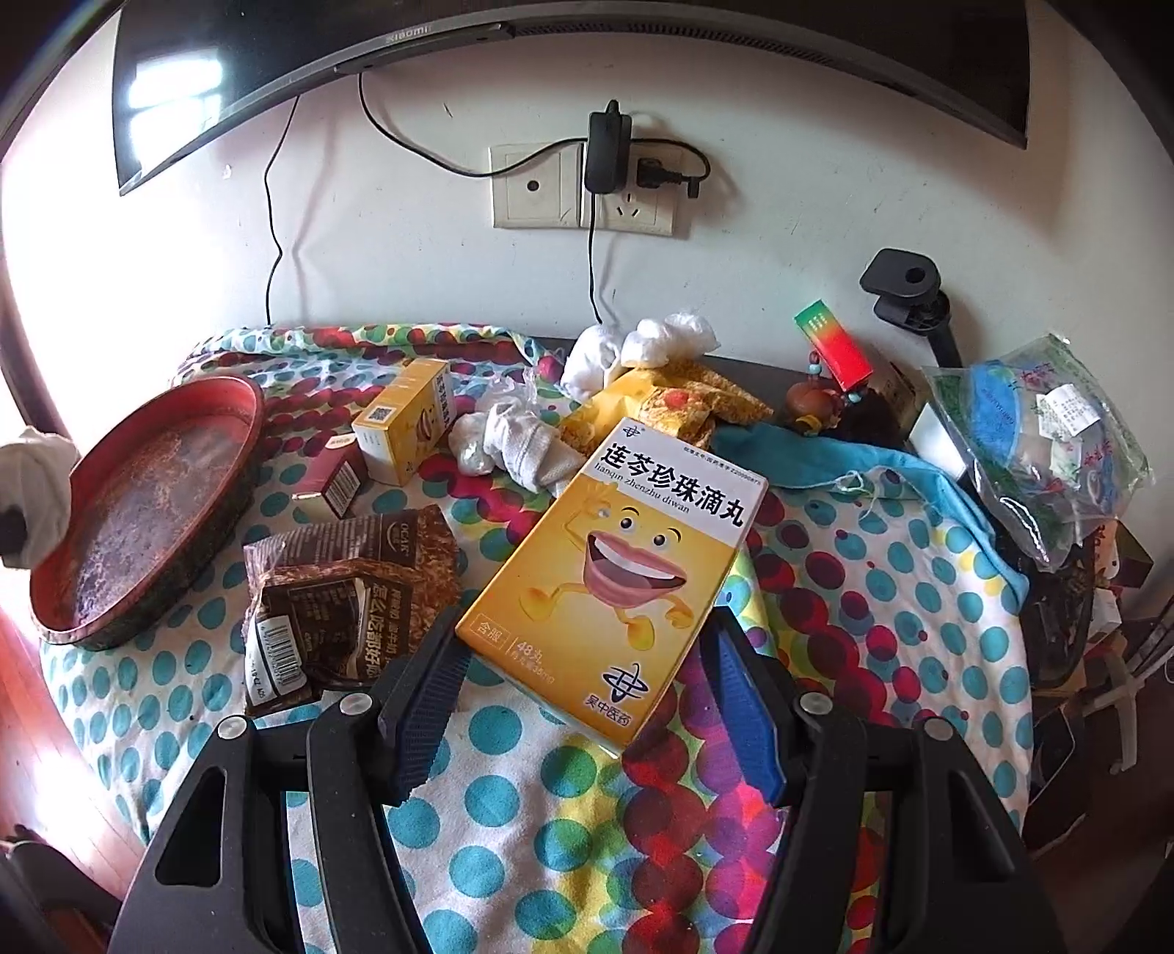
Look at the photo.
The spotted cloth at (532,839) or the yellow box at (593,614): which one is nearer the camera? Answer: The yellow box.
I'm about to grab the yellow box at (593,614). How wide is it in centimetres? Answer: 5.0 cm.
